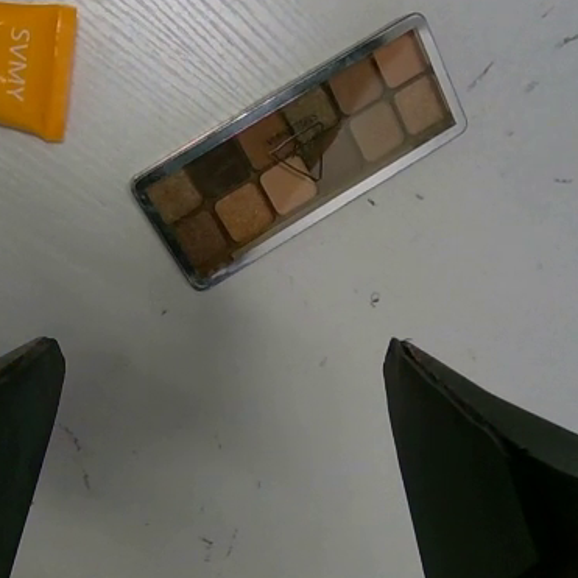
TCP approach offset of the brown palette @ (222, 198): 9.6 centimetres
the brown palette L-R distance from jaws: Left: 0.5 centimetres
